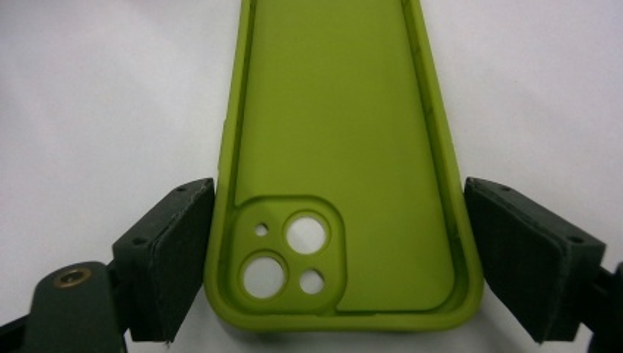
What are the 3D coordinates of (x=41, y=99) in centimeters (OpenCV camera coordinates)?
(-11.1, -3.2, 13.1)

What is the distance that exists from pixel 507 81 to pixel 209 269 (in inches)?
5.44

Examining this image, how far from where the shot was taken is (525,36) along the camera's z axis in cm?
14.6

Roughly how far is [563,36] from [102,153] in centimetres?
20.6

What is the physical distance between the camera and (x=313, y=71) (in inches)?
4.75

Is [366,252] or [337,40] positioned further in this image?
[337,40]

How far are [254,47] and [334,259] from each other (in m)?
0.088

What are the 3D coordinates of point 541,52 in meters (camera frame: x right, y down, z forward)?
(0.104, -0.056, 0.142)

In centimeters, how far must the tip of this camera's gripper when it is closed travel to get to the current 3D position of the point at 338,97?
3.6

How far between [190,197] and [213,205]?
1.1cm

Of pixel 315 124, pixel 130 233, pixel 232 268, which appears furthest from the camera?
pixel 315 124

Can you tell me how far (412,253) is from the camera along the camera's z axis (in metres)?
0.088

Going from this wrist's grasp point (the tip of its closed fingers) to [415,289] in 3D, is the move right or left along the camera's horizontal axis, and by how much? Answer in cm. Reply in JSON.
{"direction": "right", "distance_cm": 1.9}

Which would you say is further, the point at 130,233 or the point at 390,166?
the point at 390,166

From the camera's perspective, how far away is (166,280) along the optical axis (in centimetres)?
6.5

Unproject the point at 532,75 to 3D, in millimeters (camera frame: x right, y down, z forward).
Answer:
(96, -43, 136)

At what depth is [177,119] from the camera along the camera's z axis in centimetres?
12.6

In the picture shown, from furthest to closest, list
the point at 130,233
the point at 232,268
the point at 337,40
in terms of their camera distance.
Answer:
1. the point at 337,40
2. the point at 232,268
3. the point at 130,233

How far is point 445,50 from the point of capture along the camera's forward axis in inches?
5.63

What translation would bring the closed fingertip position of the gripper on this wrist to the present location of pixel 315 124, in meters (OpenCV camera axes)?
(-0.007, -0.026, -0.007)

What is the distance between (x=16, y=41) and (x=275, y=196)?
0.151 metres

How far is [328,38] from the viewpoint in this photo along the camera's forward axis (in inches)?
5.21

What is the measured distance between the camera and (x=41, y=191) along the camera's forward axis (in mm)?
113

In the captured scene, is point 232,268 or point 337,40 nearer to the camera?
point 232,268

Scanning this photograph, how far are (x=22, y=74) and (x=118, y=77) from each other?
42mm

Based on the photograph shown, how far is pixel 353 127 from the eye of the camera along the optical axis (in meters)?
0.105

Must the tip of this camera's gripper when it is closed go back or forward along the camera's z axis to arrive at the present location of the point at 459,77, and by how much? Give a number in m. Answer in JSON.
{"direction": "forward", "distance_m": 0.024}
